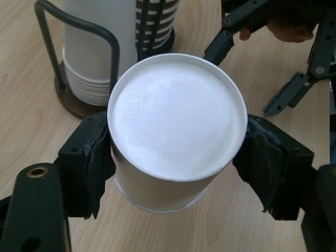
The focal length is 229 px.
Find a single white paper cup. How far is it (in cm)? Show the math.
Pixel: (175, 130)
Edge pixels: (109, 133), (245, 133)
Apparent size = 245 − 109 = 136 px
Physical size ≈ 5.0 cm
Distance from the camera = focal length × physical size ÷ apparent size = 229 × 5.0 ÷ 136 = 8.4 cm
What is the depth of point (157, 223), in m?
0.225
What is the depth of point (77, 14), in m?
0.168
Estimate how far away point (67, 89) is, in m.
0.262
